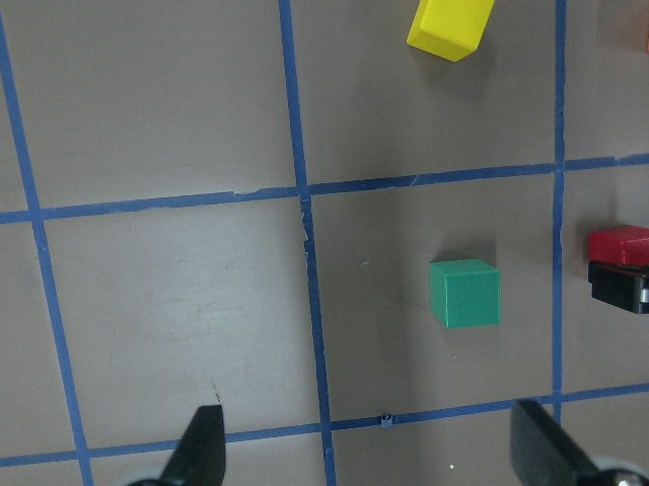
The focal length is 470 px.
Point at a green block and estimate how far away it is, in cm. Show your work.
Position in the image: (464, 286)
Edges: (430, 293), (499, 293)
Apparent size = 499 - 430 = 69 px
Actual size ≈ 6.2 cm
Depth = focal length * actual size / apparent size = 470 * 6.2 / 69 = 42.2 cm
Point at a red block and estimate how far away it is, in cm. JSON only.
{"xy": [623, 245], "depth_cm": 41.1}
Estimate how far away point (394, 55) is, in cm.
41.3
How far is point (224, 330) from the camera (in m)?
0.448
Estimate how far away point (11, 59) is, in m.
0.392
